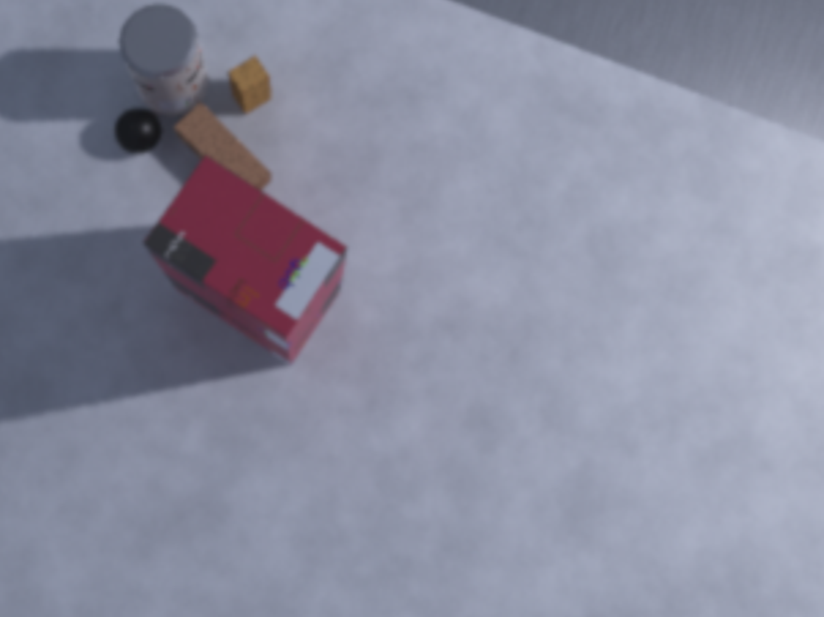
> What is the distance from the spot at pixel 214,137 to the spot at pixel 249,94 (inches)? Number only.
2
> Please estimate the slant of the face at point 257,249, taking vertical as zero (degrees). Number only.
90
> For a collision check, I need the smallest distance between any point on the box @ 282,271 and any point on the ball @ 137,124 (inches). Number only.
3
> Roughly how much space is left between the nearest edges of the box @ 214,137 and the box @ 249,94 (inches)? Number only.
1
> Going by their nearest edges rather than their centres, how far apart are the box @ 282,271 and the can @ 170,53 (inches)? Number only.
4
